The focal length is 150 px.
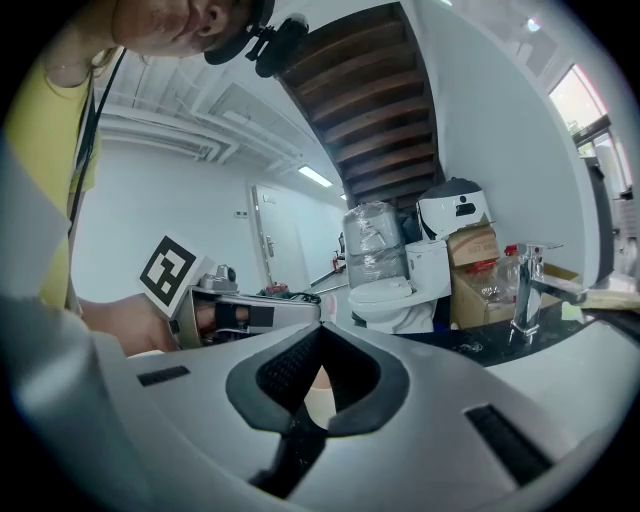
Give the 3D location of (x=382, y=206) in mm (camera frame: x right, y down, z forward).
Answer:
(522, -402, 1229)

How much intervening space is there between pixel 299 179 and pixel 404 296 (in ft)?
11.389

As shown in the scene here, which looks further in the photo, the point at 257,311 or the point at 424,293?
the point at 424,293

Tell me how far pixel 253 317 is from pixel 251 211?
241.9 centimetres

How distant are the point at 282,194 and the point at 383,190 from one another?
1.867m

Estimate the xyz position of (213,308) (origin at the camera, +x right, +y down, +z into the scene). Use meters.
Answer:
(-0.103, 0.053, 0.120)

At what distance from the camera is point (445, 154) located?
135.2 centimetres

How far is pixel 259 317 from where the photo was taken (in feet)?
0.424

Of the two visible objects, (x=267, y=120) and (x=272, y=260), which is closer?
(x=267, y=120)

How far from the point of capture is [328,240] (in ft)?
13.994

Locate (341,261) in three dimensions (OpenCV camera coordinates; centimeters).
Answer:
(59.2, 27.0, 461.6)

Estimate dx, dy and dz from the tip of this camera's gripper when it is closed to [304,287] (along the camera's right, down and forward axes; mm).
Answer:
(-357, 659, 2920)

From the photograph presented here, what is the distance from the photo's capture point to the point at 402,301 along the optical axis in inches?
32.56

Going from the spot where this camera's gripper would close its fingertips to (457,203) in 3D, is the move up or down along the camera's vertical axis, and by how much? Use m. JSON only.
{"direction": "up", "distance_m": 0.407}

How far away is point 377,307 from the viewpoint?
2.913 ft

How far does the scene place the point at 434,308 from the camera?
912mm

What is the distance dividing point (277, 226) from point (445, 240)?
8.002 feet

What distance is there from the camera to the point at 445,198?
2.912 ft

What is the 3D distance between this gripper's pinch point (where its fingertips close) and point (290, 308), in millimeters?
45

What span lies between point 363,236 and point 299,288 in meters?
1.970

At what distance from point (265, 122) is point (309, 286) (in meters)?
2.977

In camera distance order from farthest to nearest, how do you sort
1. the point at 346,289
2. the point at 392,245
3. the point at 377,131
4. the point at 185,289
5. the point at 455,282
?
the point at 346,289 > the point at 377,131 > the point at 392,245 > the point at 455,282 > the point at 185,289

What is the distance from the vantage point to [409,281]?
1.003 meters

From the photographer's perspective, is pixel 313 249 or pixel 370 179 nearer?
pixel 370 179

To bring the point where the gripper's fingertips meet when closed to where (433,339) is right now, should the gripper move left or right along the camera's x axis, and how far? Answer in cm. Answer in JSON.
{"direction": "right", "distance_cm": 25.3}

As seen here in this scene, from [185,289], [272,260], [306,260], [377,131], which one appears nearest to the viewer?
[185,289]

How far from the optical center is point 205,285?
122mm
